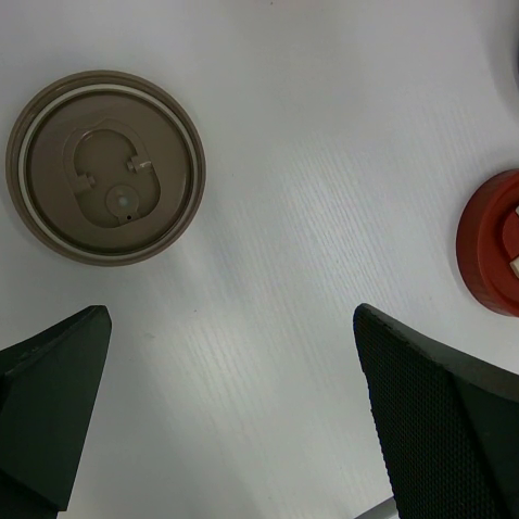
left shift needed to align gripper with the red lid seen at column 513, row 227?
nope
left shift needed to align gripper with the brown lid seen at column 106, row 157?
yep
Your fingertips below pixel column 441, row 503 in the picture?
Nope.
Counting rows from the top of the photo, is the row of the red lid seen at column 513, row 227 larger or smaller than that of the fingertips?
The row number is smaller for the red lid seen at column 513, row 227.
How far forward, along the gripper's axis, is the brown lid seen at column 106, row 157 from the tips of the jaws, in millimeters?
Around 132 millimeters forward.
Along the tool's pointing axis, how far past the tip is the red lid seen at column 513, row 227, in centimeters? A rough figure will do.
Looks like 13 centimeters.
